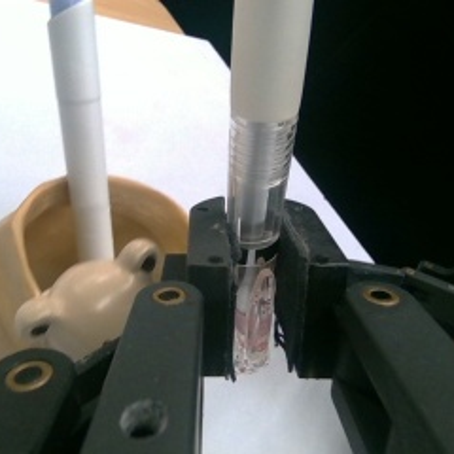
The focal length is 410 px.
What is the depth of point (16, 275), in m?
0.110
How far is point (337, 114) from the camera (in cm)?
103.0
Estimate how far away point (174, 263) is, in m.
0.095
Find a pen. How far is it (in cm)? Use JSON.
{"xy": [70, 25], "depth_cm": 10.6}
